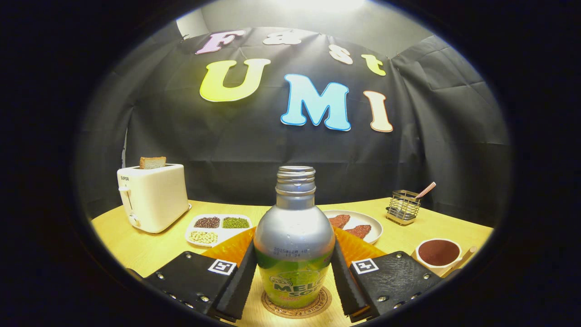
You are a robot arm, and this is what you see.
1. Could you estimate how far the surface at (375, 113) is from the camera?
66.0cm.
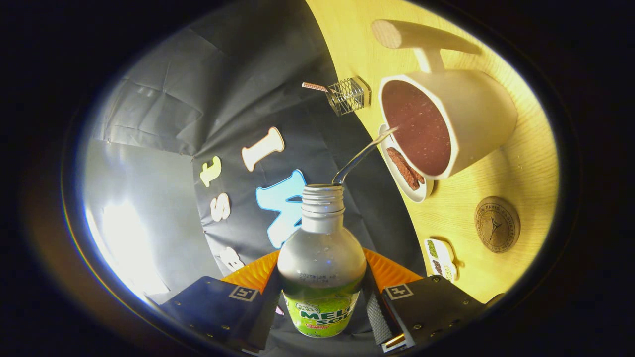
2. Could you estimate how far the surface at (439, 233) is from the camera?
26.8cm.
